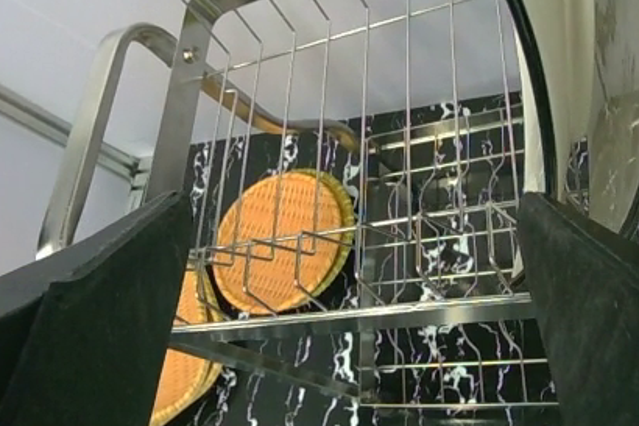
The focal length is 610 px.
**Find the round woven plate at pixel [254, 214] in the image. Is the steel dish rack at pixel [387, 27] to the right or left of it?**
Right.

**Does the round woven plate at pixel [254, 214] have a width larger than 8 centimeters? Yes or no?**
Yes.

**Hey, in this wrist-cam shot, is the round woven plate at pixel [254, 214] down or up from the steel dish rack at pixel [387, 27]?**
Down.

